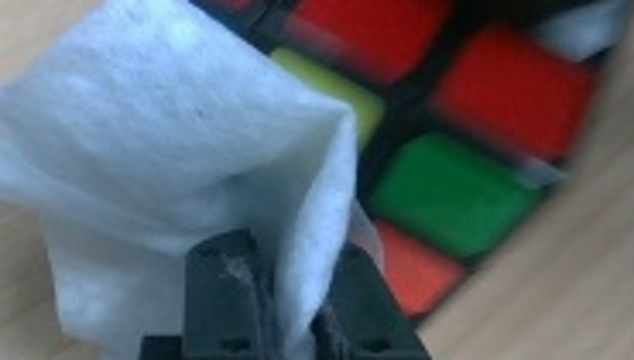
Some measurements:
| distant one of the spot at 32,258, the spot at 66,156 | The spot at 32,258. |
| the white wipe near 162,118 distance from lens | 7.9 cm. |
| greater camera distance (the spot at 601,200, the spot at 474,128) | The spot at 601,200. |
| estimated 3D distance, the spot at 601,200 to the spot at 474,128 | 8.2 cm. |
